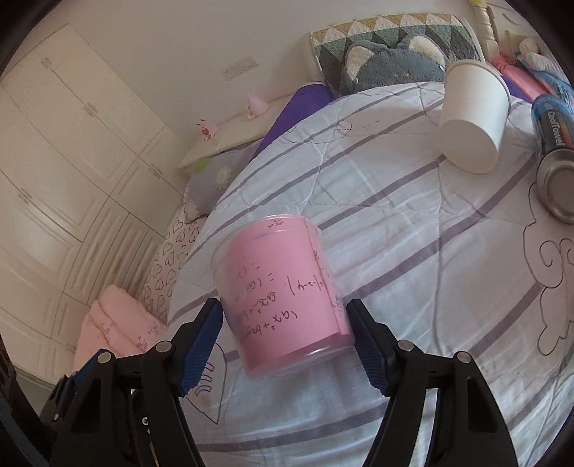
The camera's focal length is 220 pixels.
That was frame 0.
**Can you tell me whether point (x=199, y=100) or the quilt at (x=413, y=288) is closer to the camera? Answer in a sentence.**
Measured from the camera, the closer of point (x=199, y=100) and the quilt at (x=413, y=288) is the quilt at (x=413, y=288).

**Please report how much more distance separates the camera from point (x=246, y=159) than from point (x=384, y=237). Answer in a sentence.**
Measured from the camera, point (x=246, y=159) sits behind point (x=384, y=237) by 0.750 m.

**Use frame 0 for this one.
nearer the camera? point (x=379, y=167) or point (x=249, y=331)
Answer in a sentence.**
Depth-wise, of point (x=379, y=167) and point (x=249, y=331), the nearer is point (x=249, y=331).

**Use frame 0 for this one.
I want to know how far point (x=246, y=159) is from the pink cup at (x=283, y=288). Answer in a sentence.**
A straight line from point (x=246, y=159) to the pink cup at (x=283, y=288) would be 0.897 m long.

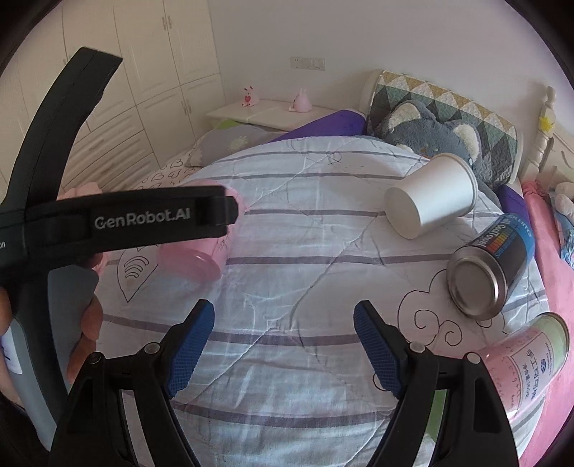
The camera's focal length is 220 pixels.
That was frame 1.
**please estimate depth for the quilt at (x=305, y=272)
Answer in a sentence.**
The distance from the camera to the quilt at (x=305, y=272) is 0.180 m.

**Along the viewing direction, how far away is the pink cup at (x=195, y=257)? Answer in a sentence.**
Judging by eye, the pink cup at (x=195, y=257) is 0.155 m from the camera.

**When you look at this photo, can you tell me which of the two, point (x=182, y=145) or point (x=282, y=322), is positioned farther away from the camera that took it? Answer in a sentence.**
Seen from the camera, of point (x=182, y=145) and point (x=282, y=322) the further one is point (x=182, y=145).

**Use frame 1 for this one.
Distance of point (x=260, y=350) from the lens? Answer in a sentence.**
Point (x=260, y=350) lies at roughly 0.143 m from the camera.

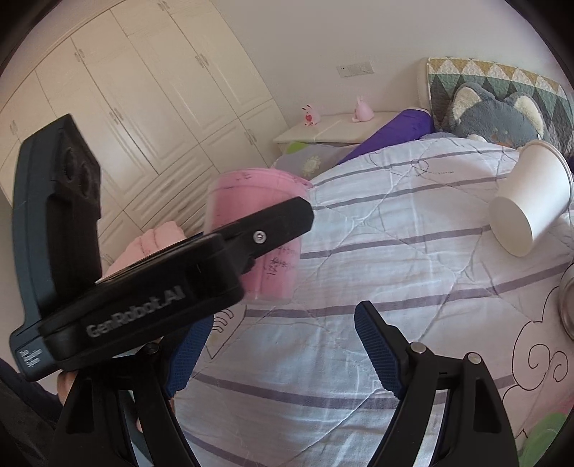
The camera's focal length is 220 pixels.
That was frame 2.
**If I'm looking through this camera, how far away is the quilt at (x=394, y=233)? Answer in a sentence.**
The z-distance from the camera to the quilt at (x=394, y=233) is 0.180 m.

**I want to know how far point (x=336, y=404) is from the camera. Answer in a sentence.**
The distance between the lens and point (x=336, y=404) is 0.110 m.

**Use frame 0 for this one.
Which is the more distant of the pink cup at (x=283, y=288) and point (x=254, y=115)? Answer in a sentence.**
For the pink cup at (x=283, y=288) versus point (x=254, y=115), the deeper object is point (x=254, y=115).

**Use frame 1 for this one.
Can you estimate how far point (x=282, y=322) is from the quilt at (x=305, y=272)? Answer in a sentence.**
Taking depth into account, the quilt at (x=305, y=272) and point (x=282, y=322) are 0.046 m apart.

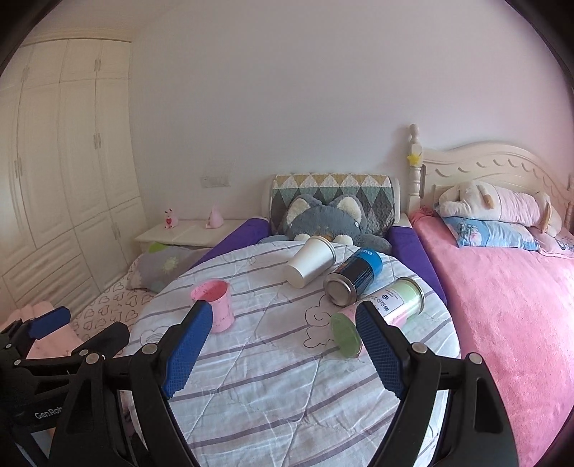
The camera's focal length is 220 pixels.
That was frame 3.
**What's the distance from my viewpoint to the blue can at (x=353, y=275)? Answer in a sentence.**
The camera depth at the blue can at (x=353, y=275) is 0.334 m.

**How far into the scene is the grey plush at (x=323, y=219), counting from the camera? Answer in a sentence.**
The depth of the grey plush at (x=323, y=219) is 1.010 m.

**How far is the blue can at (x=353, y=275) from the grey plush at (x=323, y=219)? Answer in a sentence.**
The vector from the blue can at (x=353, y=275) to the grey plush at (x=323, y=219) has a length of 0.700 m.

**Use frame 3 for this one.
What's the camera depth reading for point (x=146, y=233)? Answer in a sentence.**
The distance from the camera to point (x=146, y=233) is 1.552 m.

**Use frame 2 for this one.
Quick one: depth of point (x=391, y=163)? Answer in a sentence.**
From the lens, point (x=391, y=163) is about 0.250 m away.

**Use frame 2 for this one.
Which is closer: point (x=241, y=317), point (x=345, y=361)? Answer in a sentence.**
The nearer to the camera, of point (x=241, y=317) and point (x=345, y=361), is point (x=345, y=361).

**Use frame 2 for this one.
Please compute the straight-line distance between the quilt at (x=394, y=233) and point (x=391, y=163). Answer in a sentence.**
The distance from the quilt at (x=394, y=233) to point (x=391, y=163) is 0.127 m.

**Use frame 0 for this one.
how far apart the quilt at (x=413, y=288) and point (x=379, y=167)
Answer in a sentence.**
The real-world distance between the quilt at (x=413, y=288) and point (x=379, y=167) is approximately 0.107 m.

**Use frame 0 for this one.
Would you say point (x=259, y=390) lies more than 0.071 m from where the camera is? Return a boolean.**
True

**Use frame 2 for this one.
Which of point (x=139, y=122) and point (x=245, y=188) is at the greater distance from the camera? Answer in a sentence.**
Between point (x=139, y=122) and point (x=245, y=188), the more distant from the lens is point (x=139, y=122).

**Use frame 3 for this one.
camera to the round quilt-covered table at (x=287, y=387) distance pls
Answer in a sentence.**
The depth of the round quilt-covered table at (x=287, y=387) is 0.225 m.

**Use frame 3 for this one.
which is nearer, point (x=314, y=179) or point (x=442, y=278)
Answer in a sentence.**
Between point (x=314, y=179) and point (x=442, y=278), the one that comes first in depth is point (x=442, y=278).

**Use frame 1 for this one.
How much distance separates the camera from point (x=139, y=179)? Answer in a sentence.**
The photo places point (x=139, y=179) at a depth of 1.493 m.

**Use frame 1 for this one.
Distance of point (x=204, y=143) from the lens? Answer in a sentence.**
The range from the camera to point (x=204, y=143) is 1.107 m.

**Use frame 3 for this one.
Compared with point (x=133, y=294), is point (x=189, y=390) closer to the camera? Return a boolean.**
True

